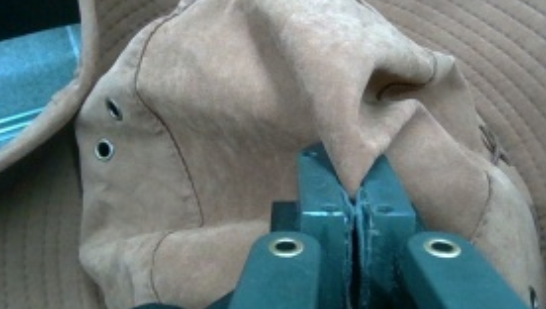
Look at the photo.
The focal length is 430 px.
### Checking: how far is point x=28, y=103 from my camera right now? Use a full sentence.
In this image, the depth of point x=28, y=103 is roughly 1388mm.

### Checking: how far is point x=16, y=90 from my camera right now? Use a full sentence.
In this image, the depth of point x=16, y=90 is roughly 1423mm.

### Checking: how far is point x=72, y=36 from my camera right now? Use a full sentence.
In this image, the depth of point x=72, y=36 is roughly 1575mm.

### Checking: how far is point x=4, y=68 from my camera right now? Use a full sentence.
In this image, the depth of point x=4, y=68 is roughly 1476mm.

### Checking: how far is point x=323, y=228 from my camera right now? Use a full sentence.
In this image, the depth of point x=323, y=228 is roughly 82mm.

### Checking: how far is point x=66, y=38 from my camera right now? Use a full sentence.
In this image, the depth of point x=66, y=38 is roughly 1570mm.

